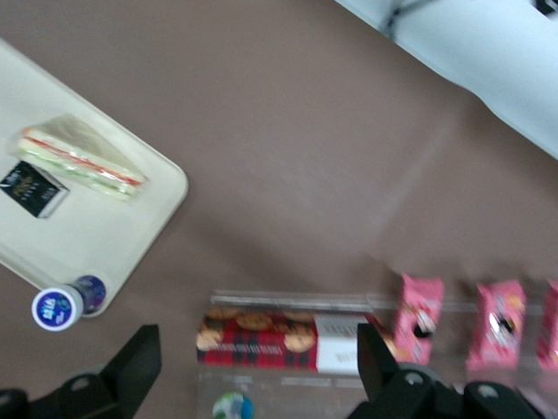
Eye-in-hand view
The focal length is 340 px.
For my depth test, please say which of the surface at (511, 138) and the surface at (35, 304) is the farther object. surface at (511, 138)
Estimate, in the real 3D scene, the distance from the surface at (511, 138) to the surface at (253, 22). Measure in inches. Digits only. 16.9
the depth at the surface at (253, 22)? Measure in inches. Digits only. 20.0
What's the camera's distance to the surface at (399, 132)? Measure in inches. Digits only. 20.2
Please estimate how far the surface at (35, 304) lies from the surface at (415, 178). Measure in inches. Digits only. 21.5
how far away is the surface at (415, 178) from the camera in this shot
Measure in inches. Digits only. 20.3
